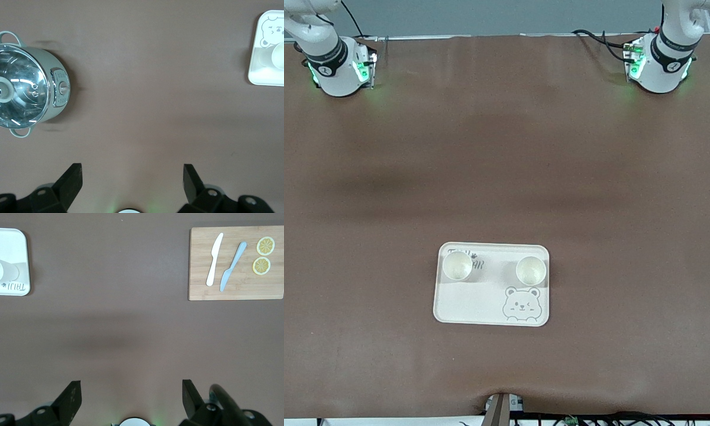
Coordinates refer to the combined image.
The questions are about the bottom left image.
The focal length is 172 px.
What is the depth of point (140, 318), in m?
0.63
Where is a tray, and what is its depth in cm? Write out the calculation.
Position in the image: (18, 262)
Endpoints: (15, 229), (15, 295)
Apparent size = 295 - 229 = 66 px
Physical size ≈ 22.0 cm
Distance from the camera = focal length * physical size / apparent size = 172 * 22.0 / 66 = 57.3 cm
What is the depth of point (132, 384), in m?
0.68
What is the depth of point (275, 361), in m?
0.66
